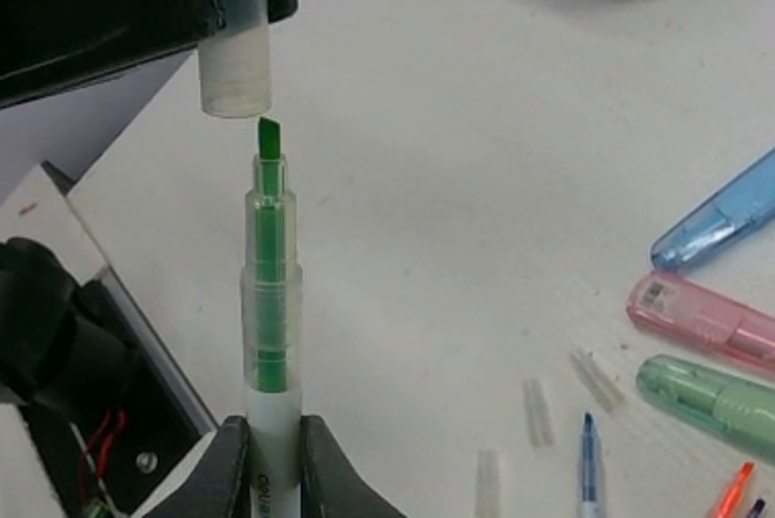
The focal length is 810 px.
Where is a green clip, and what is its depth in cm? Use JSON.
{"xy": [745, 412], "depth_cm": 32.9}
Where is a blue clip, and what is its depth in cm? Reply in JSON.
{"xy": [743, 203], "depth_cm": 36.7}
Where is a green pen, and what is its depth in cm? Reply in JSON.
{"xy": [268, 310], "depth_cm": 13.4}
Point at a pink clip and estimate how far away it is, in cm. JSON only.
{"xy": [728, 330], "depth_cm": 34.7}
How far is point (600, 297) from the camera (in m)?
0.399
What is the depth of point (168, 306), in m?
0.582
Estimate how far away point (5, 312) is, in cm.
45.6
